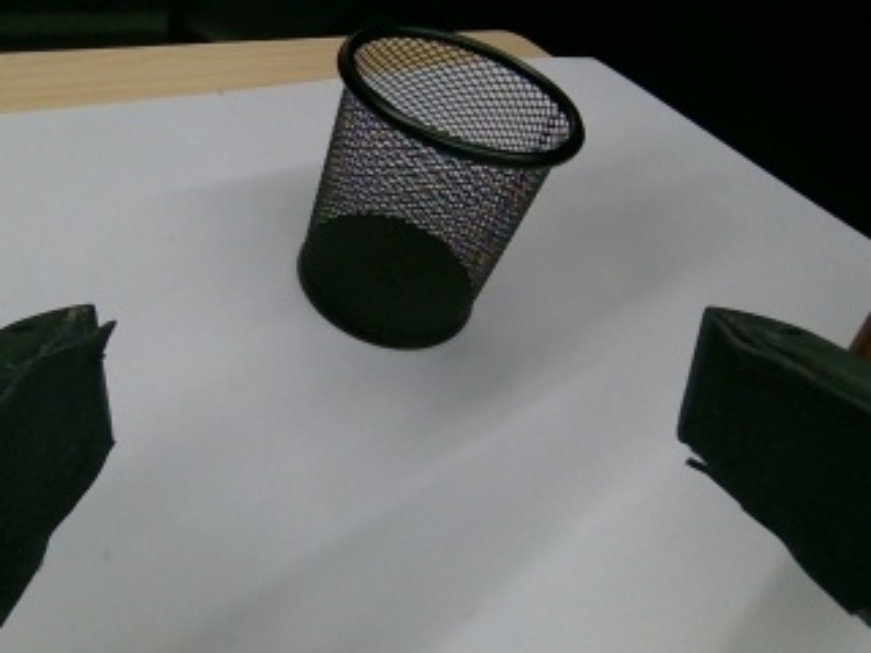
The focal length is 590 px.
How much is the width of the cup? Approximately 7.9 centimetres
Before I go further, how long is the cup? Approximately 12.5 centimetres
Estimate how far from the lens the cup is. Approximately 24.2 centimetres
